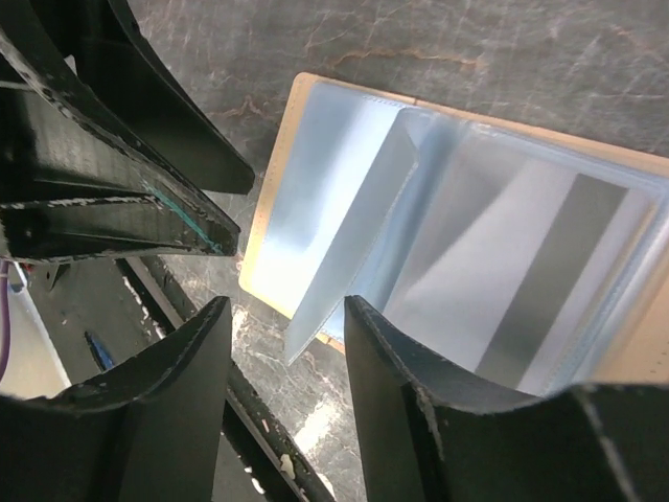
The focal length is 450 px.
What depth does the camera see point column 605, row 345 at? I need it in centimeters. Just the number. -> 13.6
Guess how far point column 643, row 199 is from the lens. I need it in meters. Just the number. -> 0.129
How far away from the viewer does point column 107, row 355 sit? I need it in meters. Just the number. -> 0.300
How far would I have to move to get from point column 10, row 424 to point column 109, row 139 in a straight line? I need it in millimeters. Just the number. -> 117
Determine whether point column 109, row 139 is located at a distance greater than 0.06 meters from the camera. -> yes
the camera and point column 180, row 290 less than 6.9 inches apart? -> no
